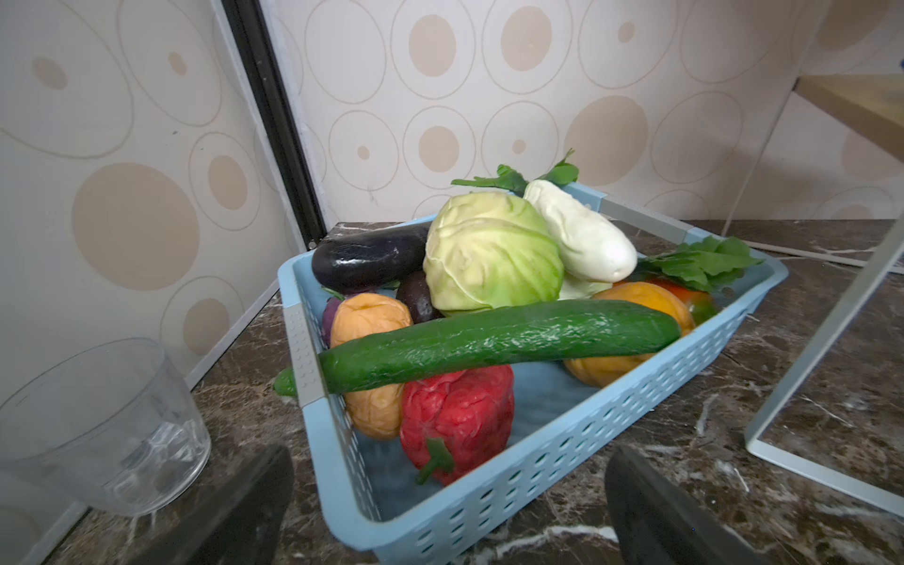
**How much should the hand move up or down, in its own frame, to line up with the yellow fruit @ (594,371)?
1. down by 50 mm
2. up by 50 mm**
1

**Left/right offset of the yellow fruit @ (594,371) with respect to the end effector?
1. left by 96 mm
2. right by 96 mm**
2

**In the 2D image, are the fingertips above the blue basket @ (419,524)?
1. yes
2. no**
1

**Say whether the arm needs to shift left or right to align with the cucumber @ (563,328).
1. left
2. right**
2

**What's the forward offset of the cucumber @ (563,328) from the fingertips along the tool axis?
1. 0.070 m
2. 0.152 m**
1

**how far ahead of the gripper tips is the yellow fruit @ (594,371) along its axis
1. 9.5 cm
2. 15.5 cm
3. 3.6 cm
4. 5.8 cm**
1

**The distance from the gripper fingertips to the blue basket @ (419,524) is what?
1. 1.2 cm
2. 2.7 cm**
2

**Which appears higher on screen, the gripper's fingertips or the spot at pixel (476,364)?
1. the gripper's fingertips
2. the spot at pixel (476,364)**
2

